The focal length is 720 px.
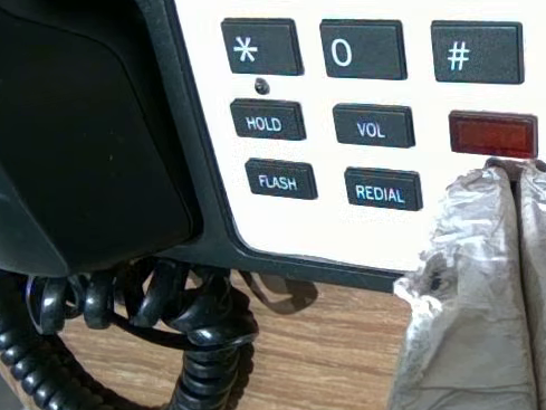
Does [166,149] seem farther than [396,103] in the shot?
Yes

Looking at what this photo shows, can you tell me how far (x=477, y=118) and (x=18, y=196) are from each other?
86 millimetres

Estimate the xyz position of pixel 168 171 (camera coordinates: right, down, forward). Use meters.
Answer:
(-0.021, -0.007, 0.160)

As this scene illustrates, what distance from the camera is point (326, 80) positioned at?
0.432 feet

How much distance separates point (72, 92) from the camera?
14.5 centimetres

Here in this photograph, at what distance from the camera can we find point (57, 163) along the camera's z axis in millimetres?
149

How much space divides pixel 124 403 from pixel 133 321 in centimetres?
9.7

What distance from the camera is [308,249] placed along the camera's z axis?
0.157 metres

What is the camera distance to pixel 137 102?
0.498ft

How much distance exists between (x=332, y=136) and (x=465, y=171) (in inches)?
1.05

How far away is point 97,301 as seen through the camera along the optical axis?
17.8 centimetres

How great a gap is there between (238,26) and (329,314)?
3.56 inches

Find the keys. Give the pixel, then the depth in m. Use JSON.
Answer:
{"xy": [353, 43], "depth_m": 0.124}

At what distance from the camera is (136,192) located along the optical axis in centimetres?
15.9

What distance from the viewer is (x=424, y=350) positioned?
9.0 cm

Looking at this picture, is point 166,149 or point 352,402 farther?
point 352,402

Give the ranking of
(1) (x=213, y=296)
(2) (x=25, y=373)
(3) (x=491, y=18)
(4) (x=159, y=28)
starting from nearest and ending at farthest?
1. (3) (x=491, y=18)
2. (4) (x=159, y=28)
3. (1) (x=213, y=296)
4. (2) (x=25, y=373)

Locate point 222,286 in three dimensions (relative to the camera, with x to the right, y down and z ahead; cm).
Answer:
(-1.1, 2.0, 18.6)
